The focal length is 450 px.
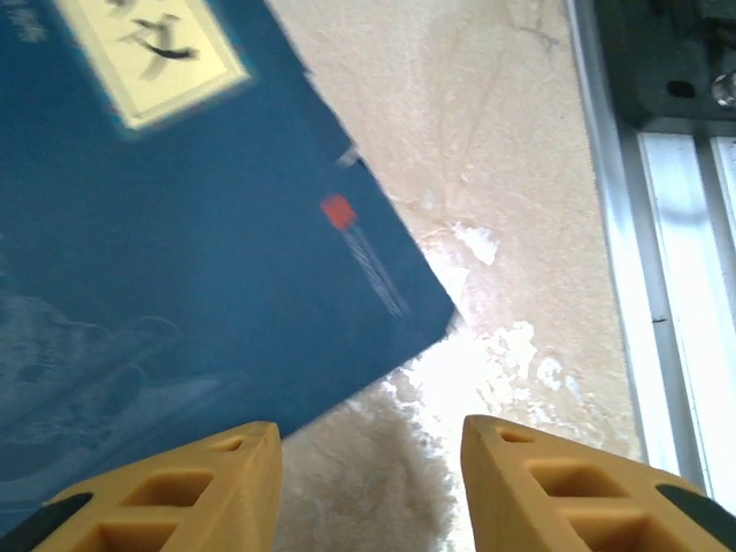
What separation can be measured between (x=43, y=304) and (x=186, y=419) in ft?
0.13

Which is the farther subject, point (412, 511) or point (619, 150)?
point (619, 150)

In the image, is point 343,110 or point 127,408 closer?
point 127,408

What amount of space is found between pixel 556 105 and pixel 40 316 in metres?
0.15

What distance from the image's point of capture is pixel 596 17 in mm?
153

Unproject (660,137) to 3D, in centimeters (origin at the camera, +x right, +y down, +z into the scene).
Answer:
(9.9, -4.5, 14.7)

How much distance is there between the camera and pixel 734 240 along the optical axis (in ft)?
0.47

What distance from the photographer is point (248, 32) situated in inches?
4.90

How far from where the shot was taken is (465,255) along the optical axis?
0.12 meters

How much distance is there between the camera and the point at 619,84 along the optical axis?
145mm

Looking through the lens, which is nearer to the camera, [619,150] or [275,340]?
[275,340]

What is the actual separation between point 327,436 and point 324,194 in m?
0.06

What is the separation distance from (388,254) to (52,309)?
7.9cm

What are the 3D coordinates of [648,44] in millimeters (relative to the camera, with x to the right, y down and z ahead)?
(92, -74, 144)

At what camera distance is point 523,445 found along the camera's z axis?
75mm

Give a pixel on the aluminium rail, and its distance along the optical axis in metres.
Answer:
(644, 298), 0.131 metres

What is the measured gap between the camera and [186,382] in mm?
102

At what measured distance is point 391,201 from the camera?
122 mm
